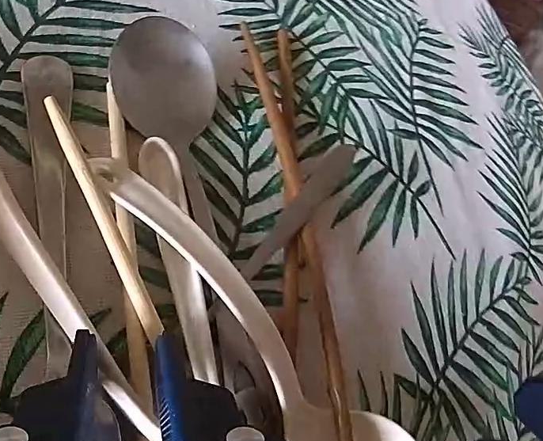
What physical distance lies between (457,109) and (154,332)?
231 mm

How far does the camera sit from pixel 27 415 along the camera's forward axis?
0.080 m

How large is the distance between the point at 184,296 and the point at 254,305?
23 millimetres

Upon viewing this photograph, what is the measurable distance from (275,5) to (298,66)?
0.039 m

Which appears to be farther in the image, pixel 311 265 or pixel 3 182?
pixel 311 265

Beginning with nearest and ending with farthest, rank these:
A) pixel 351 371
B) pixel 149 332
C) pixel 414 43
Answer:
pixel 149 332
pixel 351 371
pixel 414 43

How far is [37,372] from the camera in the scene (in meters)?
0.125

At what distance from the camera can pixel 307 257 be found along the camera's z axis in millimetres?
183

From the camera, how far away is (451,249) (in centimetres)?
22.8

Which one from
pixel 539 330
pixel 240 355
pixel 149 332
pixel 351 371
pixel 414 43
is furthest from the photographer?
pixel 414 43

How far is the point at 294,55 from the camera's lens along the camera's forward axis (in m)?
0.227

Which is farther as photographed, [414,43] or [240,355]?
[414,43]

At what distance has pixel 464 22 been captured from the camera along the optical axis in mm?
345

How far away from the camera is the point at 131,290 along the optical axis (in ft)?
0.447

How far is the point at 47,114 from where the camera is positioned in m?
0.155

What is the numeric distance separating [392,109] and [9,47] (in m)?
0.185

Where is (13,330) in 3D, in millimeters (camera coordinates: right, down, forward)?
(-74, 33, 126)

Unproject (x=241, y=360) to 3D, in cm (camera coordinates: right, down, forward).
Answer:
(-0.8, 4.5, 15.4)

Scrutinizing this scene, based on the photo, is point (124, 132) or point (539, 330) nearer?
point (124, 132)

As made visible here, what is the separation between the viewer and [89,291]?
141 mm

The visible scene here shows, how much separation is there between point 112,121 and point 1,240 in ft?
0.191

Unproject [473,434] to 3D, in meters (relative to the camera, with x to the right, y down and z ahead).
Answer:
(0.100, 0.094, 0.197)
